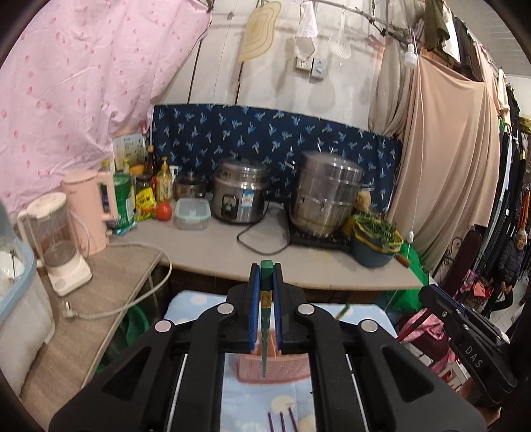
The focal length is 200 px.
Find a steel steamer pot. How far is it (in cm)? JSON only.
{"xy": [327, 188], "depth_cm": 72.7}
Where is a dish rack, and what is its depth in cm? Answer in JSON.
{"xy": [290, 368], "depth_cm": 30.2}
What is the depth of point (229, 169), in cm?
80.7
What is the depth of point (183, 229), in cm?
77.7
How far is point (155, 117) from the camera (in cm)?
94.3
